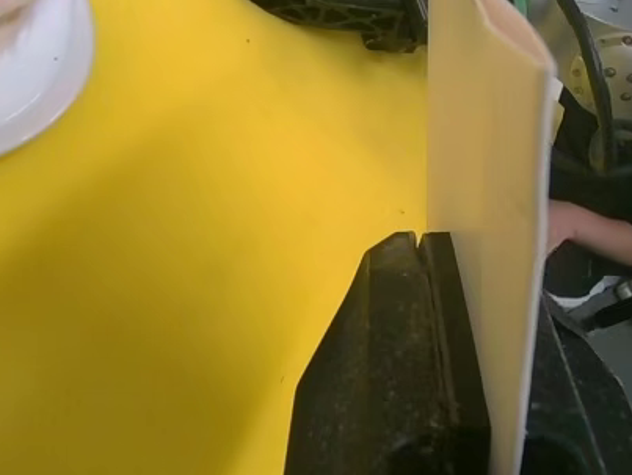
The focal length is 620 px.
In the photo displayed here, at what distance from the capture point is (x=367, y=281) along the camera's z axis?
75 millimetres

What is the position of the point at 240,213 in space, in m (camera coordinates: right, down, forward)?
(-0.023, -0.008, 0.199)

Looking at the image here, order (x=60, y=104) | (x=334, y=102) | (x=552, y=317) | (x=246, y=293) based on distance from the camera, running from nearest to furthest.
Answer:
(x=552, y=317) → (x=60, y=104) → (x=246, y=293) → (x=334, y=102)

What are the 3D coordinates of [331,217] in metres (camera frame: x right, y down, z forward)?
(0.006, -0.008, 0.225)

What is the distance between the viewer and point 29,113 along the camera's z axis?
0.140 m

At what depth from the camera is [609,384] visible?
0.064m

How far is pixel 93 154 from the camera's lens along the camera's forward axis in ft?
0.571

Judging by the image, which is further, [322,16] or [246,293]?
[322,16]

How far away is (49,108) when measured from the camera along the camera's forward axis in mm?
141

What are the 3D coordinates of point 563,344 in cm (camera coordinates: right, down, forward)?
(2.7, 1.2, 6.6)

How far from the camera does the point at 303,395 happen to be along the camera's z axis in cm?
6.5

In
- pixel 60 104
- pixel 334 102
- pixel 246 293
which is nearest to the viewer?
pixel 60 104

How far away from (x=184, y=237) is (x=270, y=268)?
0.096 ft

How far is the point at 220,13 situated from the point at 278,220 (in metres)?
0.093

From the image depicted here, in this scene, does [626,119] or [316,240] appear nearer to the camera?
[316,240]

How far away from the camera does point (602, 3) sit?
0.277m

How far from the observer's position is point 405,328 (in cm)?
6.6

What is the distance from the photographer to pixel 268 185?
8.40 inches

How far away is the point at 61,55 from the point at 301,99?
11.4cm

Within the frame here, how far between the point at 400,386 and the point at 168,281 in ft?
0.396

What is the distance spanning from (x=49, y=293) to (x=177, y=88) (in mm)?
87

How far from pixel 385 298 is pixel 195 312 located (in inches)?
4.33
